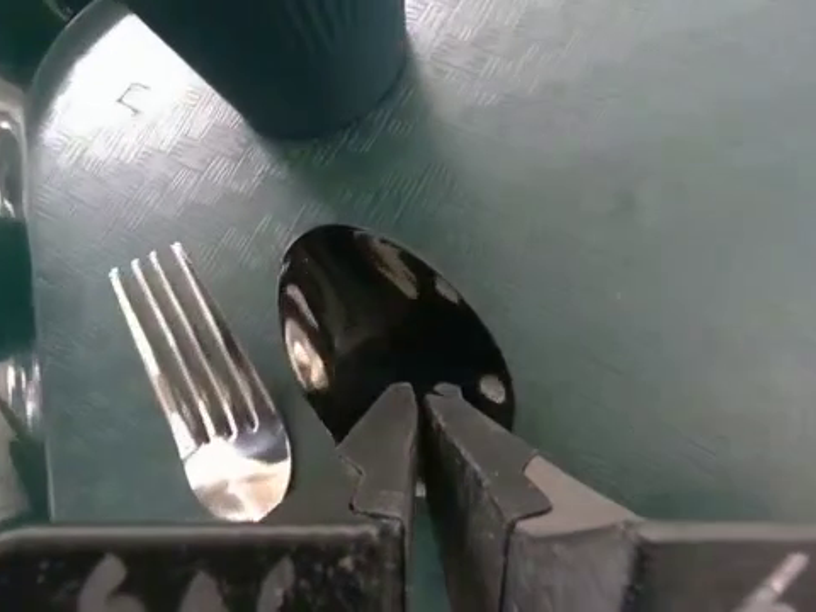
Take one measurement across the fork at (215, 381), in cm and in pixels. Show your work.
Real size: about 2.6 cm
Edges: (159, 404), (253, 367)
Size in pixels = sqrt((253 - 159)^2 + (404 - 367)^2) = 101 px
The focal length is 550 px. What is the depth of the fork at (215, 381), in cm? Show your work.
Depth = focal length * real size / size in pixels = 550 * 2.6 / 101 = 14.2 cm
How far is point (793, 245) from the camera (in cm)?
12.6
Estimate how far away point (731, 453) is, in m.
0.119
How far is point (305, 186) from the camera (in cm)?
15.5
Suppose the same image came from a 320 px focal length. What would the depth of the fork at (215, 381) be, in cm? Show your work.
Depth = focal length * real size / size in pixels = 320 * 2.6 / 101 = 8.2 cm
